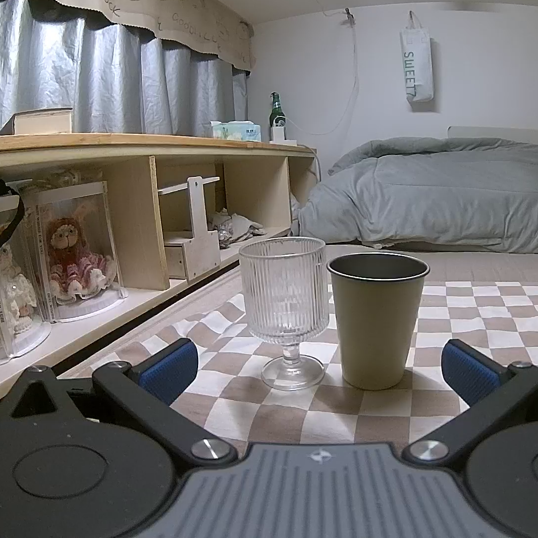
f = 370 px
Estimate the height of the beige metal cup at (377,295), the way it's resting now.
10.4 cm
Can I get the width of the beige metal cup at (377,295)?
6.6 cm
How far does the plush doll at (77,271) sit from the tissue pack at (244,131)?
78.8 cm
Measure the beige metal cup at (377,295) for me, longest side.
12.1 cm
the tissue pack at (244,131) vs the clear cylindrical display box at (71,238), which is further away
the tissue pack
